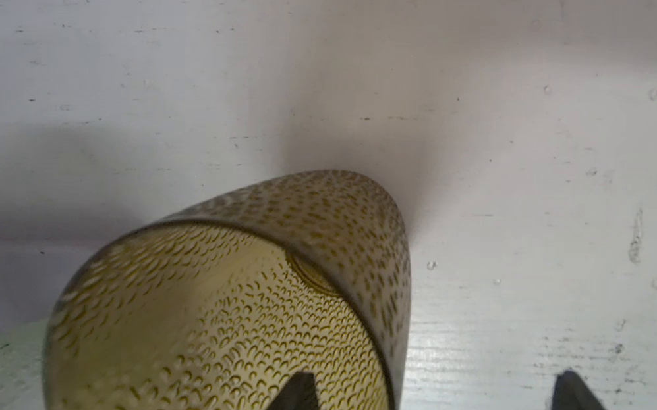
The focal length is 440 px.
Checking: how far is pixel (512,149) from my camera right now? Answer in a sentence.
That's 163 millimetres.
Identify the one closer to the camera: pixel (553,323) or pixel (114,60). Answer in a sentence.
The closer one is pixel (553,323).
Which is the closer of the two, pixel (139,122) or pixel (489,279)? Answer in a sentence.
Pixel (489,279) is the nearer one.
